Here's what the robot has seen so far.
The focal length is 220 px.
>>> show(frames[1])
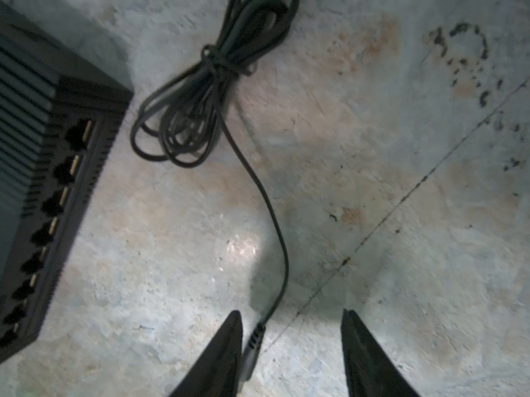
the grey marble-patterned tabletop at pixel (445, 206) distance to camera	8.1cm.
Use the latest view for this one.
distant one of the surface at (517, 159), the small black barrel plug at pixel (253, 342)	The small black barrel plug at pixel (253, 342).
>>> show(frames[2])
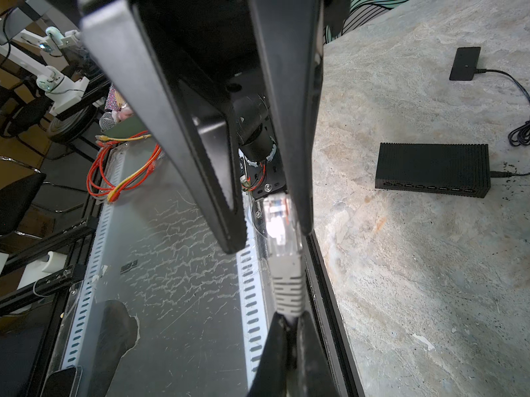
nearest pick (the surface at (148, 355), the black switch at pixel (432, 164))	The black switch at pixel (432, 164).
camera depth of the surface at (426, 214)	29.4cm.
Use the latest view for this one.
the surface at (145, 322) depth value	42.1cm.
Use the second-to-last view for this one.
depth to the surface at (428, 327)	9.3cm.
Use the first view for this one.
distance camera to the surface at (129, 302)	12.2cm.
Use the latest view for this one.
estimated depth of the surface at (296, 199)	7.2cm.
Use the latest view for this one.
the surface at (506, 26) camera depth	36.0cm.
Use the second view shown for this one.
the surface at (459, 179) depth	27.0cm.
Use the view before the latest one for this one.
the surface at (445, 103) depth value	7.4cm.
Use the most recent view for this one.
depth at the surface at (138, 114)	7.1cm.
